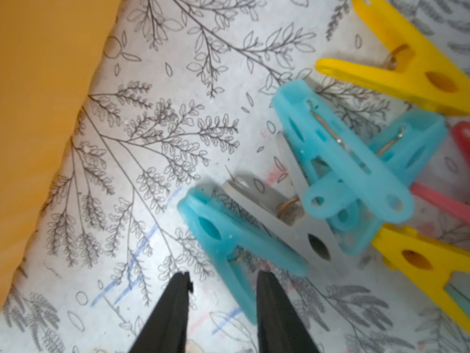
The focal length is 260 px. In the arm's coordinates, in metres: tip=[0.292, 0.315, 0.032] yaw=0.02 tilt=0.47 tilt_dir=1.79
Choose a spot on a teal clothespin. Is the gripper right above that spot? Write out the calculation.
Teal clothespin: pixel (222, 232)
Spot straight below the gripper: (226, 270)
Offset right in the image ≈ -0.002 m
Offset up in the image ≈ 0.015 m
Image right, in the arm's axes = (cos(yaw), sin(yaw)) = (cos(0.02), sin(0.02)) = (1.000, 0.020)
Image up, in the arm's axes = (-sin(yaw), cos(yaw)) = (-0.020, 1.000)
Move = offset right · image right + offset up · image up = -0.002 · (1.000, 0.020) + 0.015 · (-0.020, 1.000) = (-0.002, 0.015) m
New position = tip + move = (0.292, 0.315) + (-0.002, 0.015) = (0.290, 0.330) m
Length of the move = √((-0.002)² + 0.015²) = 0.015 m
Lined up (within 0.02 m)? 0.015 < 0.02, so yes
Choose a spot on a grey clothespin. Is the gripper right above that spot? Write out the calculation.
Grey clothespin: pixel (306, 234)
Spot straight below the gripper: (226, 270)
Offset right in the image ≈ 0.031 m
Offset up in the image ≈ 0.017 m
Image right, in the arm's axes = (cos(yaw), sin(yaw)) = (cos(0.02), sin(0.02)) = (1.000, 0.020)
Image up, in the arm's axes = (-sin(yaw), cos(yaw)) = (-0.020, 1.000)
Move = offset right · image right + offset up · image up = 0.031 · (1.000, 0.020) + 0.017 · (-0.020, 1.000) = (0.031, 0.018) m
New position = tip + move = (0.292, 0.315) + (0.031, 0.018) = (0.323, 0.333) m
Length of the move = √(0.031² + 0.018²) = 0.036 m
Lined up (within 0.02 m)? 0.036 ≥ 0.02, so no
